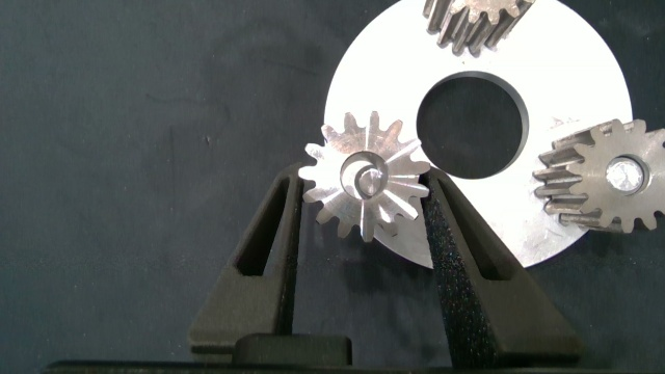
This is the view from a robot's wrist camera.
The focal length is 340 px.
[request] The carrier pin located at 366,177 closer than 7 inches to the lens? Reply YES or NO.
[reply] YES
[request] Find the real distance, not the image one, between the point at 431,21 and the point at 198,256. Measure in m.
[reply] 0.163 meters
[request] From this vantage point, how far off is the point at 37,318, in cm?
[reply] 18.3 centimeters
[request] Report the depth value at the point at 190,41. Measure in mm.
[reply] 180 millimeters
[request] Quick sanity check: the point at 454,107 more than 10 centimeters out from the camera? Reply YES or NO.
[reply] YES
